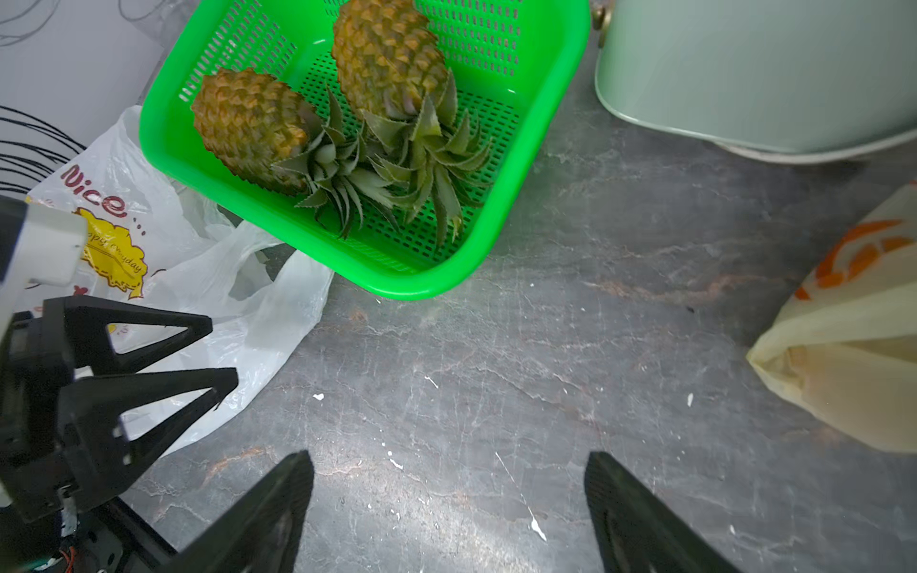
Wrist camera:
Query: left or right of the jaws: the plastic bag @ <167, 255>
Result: The plastic bag @ <167, 255> lies to the gripper's left.
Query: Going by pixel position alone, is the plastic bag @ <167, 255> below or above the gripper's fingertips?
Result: The plastic bag @ <167, 255> appears above the gripper's fingertips in the shot.
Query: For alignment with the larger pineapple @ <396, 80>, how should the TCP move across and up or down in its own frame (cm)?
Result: In gripper coordinates, pointing the fingers straight at the larger pineapple @ <396, 80> calls for a shift of 4.5 centimeters left and 11.0 centimeters up.
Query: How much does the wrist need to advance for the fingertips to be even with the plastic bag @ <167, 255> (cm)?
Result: The approach depth from the fingertips to the plastic bag @ <167, 255> is about 27.2 centimeters.
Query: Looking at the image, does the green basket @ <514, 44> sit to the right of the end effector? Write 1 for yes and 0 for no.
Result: 1
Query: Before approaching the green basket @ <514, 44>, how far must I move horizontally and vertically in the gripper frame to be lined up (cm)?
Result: The in-plane displacement from the gripper axis to the green basket @ <514, 44> amounts to 5.7 centimeters right and 14.1 centimeters up.
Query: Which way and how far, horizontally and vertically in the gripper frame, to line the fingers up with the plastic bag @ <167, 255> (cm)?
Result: The alignment correction needed for the plastic bag @ <167, 255> in the gripper frame is 32.2 centimeters left and 4.6 centimeters down.
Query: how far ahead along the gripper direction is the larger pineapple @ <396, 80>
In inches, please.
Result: Depth-wise, along the approach, the larger pineapple @ <396, 80> lies in front of the fingers by 9.3 inches.
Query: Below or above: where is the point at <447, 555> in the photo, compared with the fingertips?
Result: The point at <447, 555> appears below the fingertips in the photo.
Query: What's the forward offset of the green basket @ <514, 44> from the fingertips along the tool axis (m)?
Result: Measured along the approach axis, the fingertips are short of the green basket @ <514, 44> by 0.294 meters.
